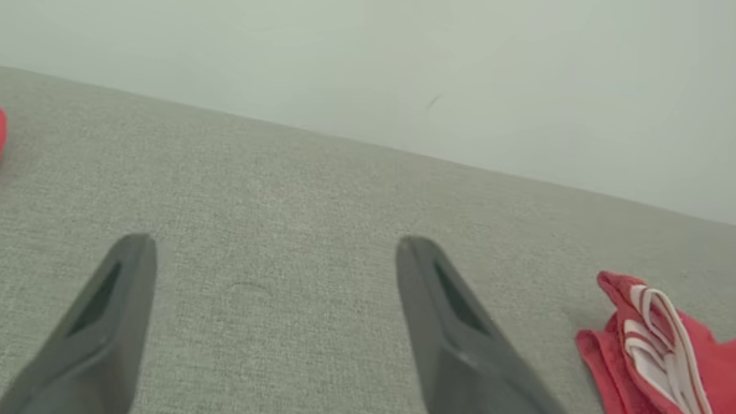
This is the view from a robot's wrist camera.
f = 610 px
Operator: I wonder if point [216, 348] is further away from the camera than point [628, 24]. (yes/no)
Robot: no
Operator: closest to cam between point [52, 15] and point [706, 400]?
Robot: point [706, 400]
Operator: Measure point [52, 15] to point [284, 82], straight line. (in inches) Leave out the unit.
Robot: 9.9
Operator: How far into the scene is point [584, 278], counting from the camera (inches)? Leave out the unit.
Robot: 15.3
